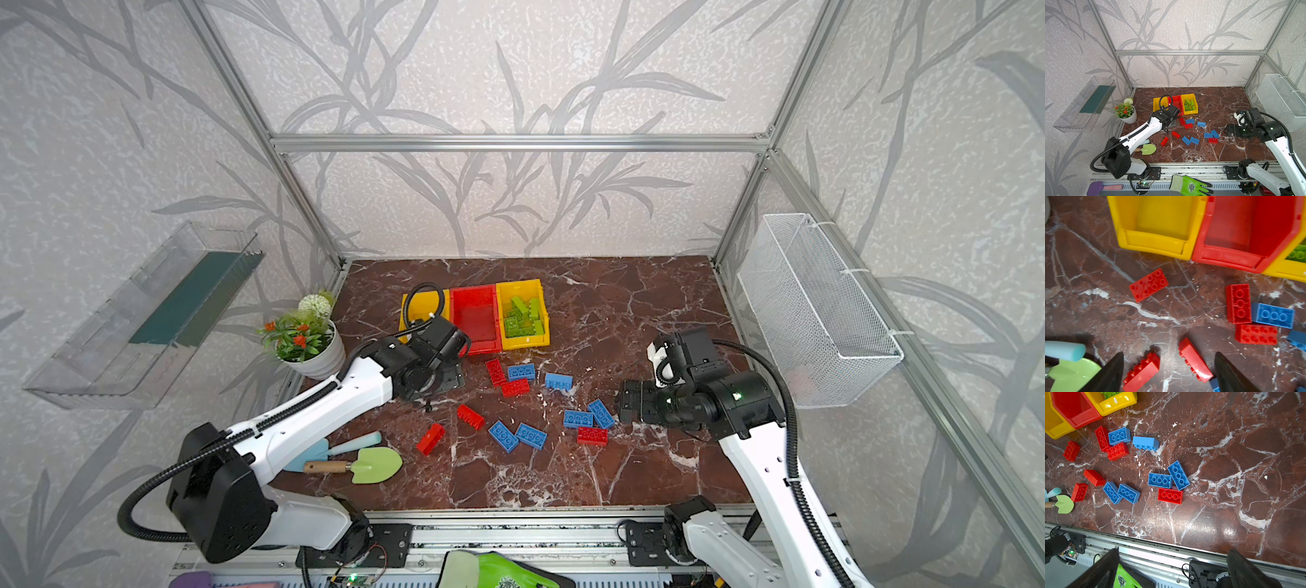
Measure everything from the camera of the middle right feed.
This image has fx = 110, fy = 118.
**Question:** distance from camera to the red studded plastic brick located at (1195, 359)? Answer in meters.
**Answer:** 0.184 meters

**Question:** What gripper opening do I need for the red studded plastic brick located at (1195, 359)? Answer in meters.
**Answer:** 0.025 meters

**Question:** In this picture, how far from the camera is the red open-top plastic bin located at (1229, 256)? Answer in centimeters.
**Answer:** 17.6 centimeters

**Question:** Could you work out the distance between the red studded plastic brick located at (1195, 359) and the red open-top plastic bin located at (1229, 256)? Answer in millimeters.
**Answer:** 164 millimeters

